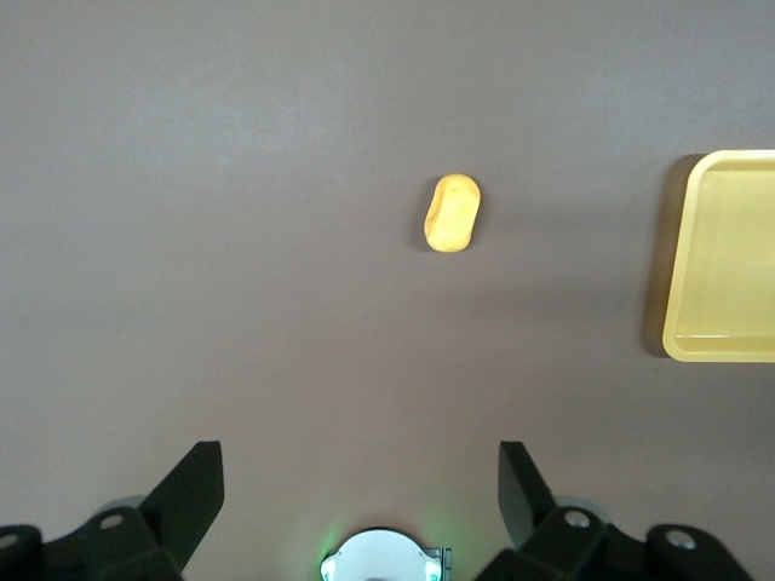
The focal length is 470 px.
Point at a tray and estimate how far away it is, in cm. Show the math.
Position in the image: (723, 260)
Endpoints: (718, 151), (718, 361)
Size in the image = 361 - 151 = 210 px
Real size ≈ 26.2 cm
Depth = focal length × real size / size in the image = 470 × 26.2 / 210 = 58.6 cm
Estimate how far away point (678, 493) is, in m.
0.678
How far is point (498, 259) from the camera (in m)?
0.600
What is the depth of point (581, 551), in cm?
9.4
